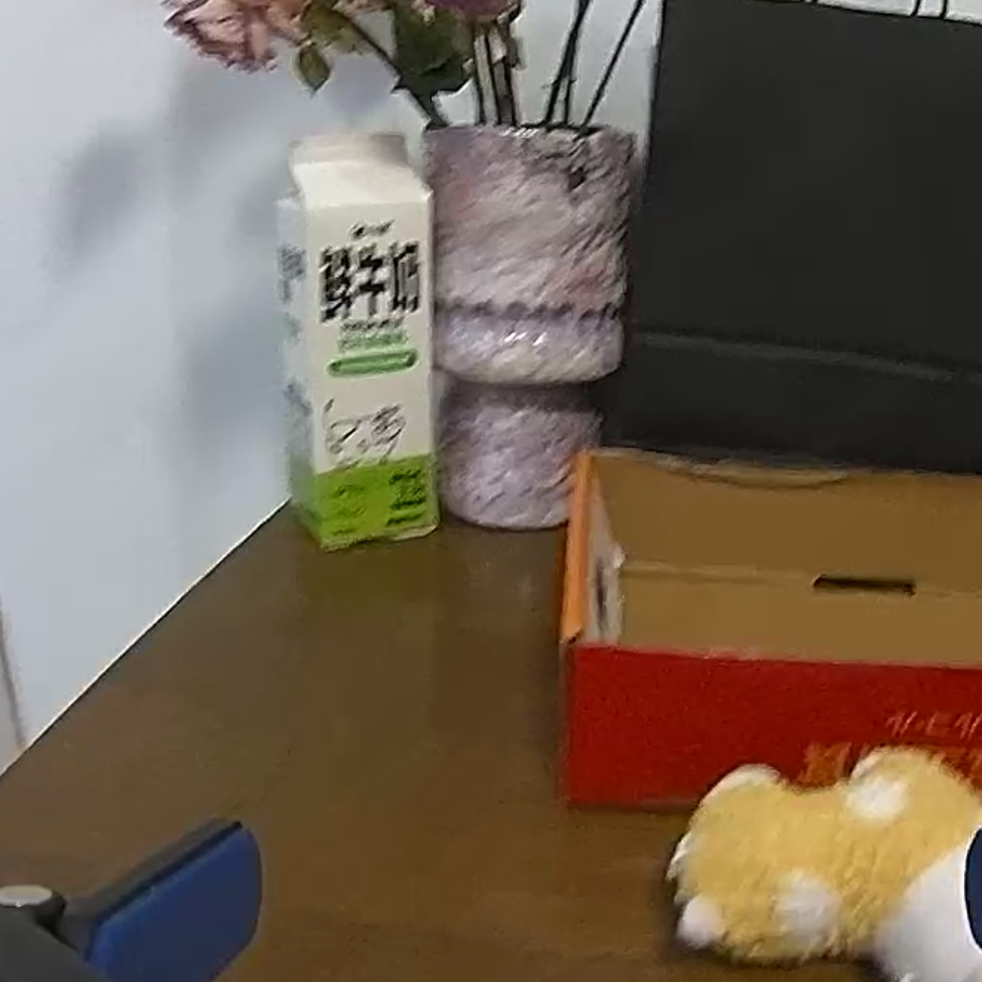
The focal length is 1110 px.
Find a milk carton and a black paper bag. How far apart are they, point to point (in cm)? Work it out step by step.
Milk carton: pixel (361, 206), depth ≈ 56.8 cm
Black paper bag: pixel (855, 246), depth ≈ 58.8 cm
Offset across the image ≈ 27.1 cm
Depth offset = 58.8 − 56.8 = 2.0 cm
Straight-line distance = √(offset across the image² + depth offset²) = √(27.1² + 2.0²) = 27.2 cm
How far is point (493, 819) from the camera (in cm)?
40.2
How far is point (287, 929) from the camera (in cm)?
33.7
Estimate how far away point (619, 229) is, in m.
0.623
